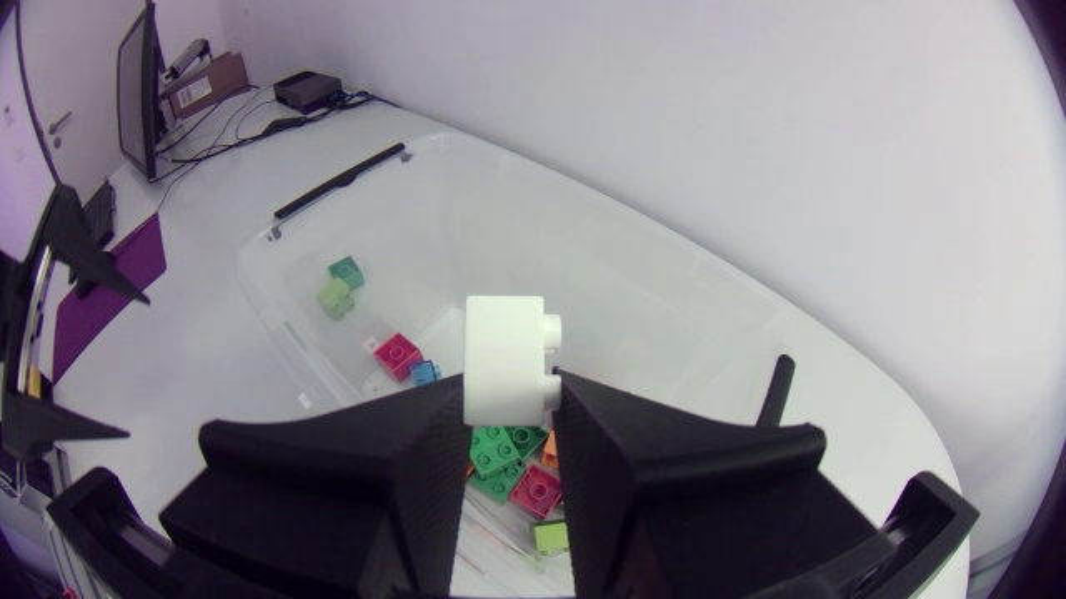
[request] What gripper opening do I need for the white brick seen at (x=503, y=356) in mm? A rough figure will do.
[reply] 20 mm
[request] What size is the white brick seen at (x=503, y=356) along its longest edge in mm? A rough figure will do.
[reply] 33 mm
